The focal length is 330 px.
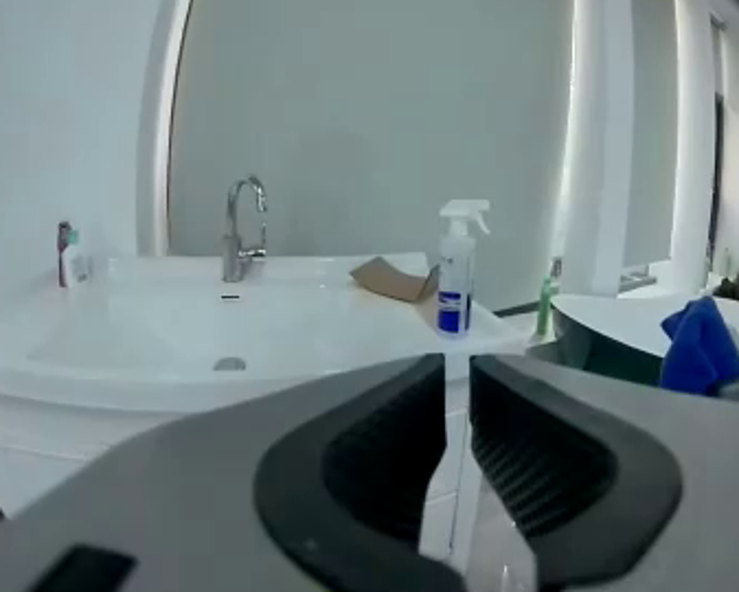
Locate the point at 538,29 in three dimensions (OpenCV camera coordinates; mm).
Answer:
(626, -1032, 900)

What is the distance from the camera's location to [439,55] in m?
0.88

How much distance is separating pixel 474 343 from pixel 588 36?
1.41m

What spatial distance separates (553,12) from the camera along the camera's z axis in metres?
0.88

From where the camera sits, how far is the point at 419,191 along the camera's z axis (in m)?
1.05

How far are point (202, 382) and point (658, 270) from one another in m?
2.43

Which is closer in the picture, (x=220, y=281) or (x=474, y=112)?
(x=220, y=281)

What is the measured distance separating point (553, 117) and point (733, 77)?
214.6 centimetres

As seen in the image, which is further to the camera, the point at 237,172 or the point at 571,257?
the point at 571,257

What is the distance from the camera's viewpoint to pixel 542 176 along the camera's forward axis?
3.826 feet

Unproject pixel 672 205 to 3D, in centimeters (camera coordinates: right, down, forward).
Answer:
(182.0, -45.5, 143.0)

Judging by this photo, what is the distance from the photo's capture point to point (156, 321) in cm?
60.8

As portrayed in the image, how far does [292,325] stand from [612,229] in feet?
4.29

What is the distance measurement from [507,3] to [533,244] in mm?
1007

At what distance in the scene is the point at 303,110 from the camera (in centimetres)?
87.4

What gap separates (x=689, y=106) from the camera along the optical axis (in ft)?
3.91

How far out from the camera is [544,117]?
1058 mm

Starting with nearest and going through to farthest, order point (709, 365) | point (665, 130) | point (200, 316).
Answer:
point (709, 365) < point (200, 316) < point (665, 130)

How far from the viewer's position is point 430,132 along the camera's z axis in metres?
0.98

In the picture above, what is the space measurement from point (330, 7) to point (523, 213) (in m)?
1.03

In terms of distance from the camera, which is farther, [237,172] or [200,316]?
[237,172]

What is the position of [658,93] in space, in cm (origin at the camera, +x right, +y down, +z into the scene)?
(157.4, -105.5, 113.3)

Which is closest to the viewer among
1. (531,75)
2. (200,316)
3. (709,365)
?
(709,365)
